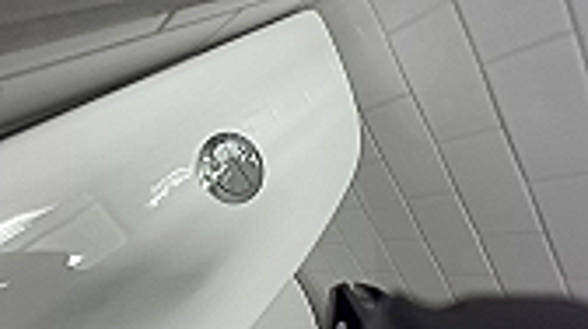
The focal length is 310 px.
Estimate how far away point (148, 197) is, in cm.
21.1
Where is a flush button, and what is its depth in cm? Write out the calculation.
Position in the image: (229, 166)
Edge pixels: (197, 168), (264, 168)
Span in the image = 264 − 197 = 67 px
Real span ≈ 5.8 cm
Depth = focal length × real span ÷ span in the image = 310 × 5.8 ÷ 67 = 26.8 cm
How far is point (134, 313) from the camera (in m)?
0.19
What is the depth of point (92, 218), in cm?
18.8
